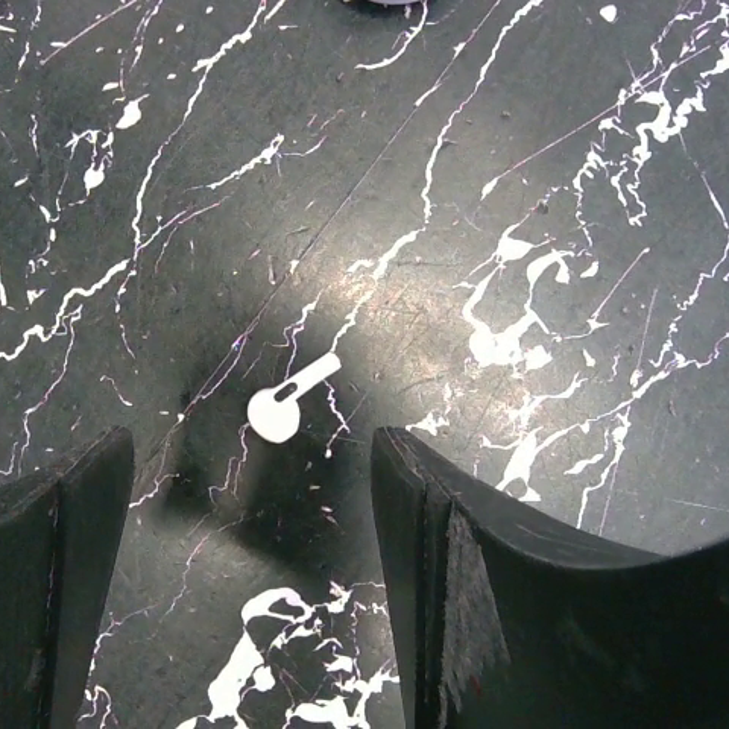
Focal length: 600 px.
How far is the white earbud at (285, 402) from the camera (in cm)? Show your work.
True span ≈ 3.5 cm
Edge pixels: (256, 432), (334, 354)
Span in the image = √((334 − 256)² + (432 − 354)²) = 110 px
Distance from the camera = focal length × true span ÷ span in the image = 600 × 3.5 ÷ 110 = 19.1 cm
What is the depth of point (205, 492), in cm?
19.0
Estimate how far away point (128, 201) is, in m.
0.187
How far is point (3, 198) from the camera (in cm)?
18.9
